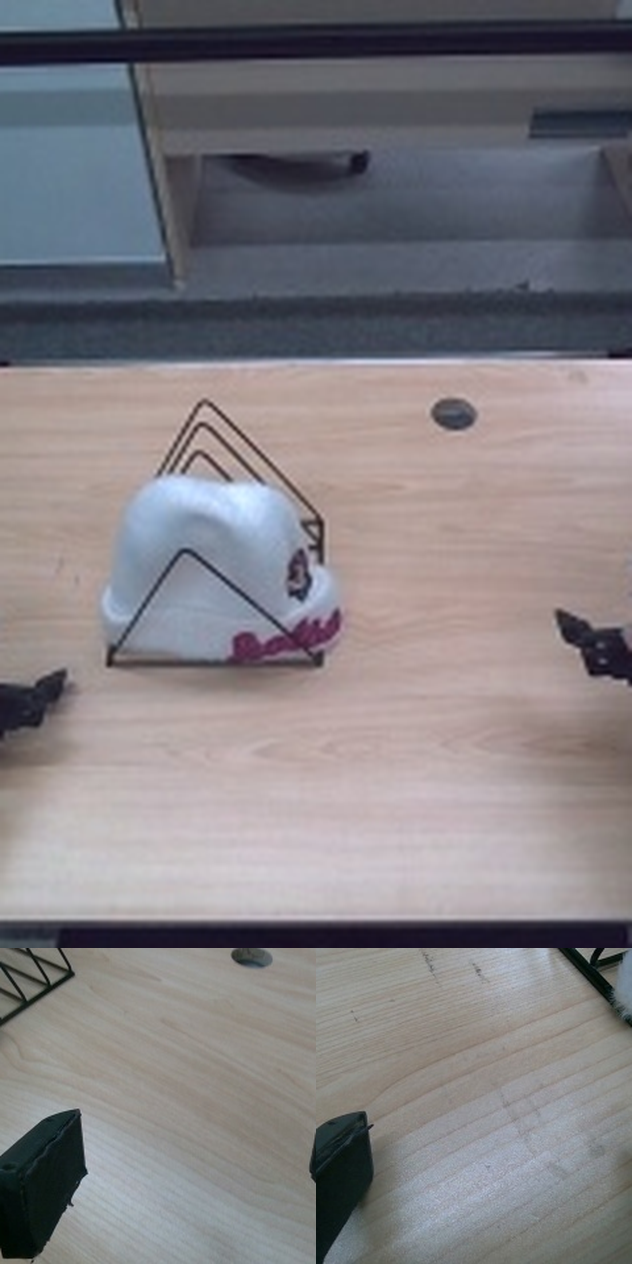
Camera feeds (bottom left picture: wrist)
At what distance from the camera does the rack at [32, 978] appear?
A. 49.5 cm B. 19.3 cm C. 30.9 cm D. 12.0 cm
C. 30.9 cm
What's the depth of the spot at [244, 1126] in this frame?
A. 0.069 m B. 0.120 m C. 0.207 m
C. 0.207 m
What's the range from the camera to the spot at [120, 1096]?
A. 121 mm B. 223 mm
B. 223 mm
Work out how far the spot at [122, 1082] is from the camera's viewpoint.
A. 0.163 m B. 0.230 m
B. 0.230 m
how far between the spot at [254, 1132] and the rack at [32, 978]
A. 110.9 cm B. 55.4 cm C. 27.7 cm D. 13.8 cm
C. 27.7 cm
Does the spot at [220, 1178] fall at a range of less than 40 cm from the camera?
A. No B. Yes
B. Yes
